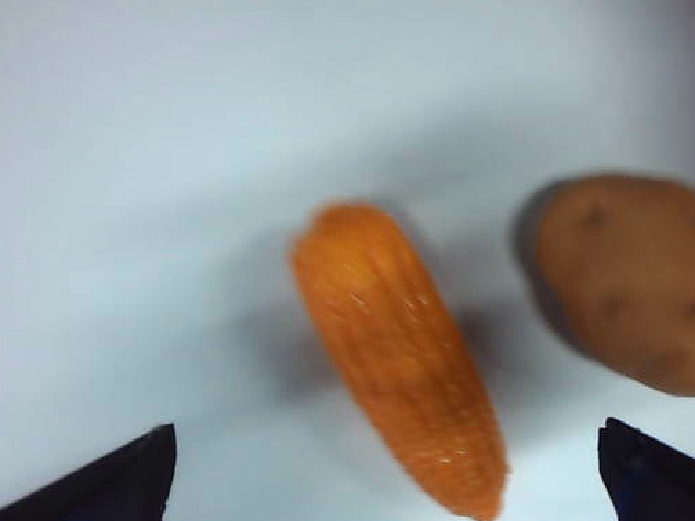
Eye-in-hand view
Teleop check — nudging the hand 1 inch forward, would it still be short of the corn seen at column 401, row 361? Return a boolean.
true
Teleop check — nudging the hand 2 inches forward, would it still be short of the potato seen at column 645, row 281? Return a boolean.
true
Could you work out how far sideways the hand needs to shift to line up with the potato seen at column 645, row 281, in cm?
right: 8.4 centimeters
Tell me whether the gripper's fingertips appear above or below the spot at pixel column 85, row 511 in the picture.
above
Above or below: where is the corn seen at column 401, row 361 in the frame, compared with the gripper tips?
above
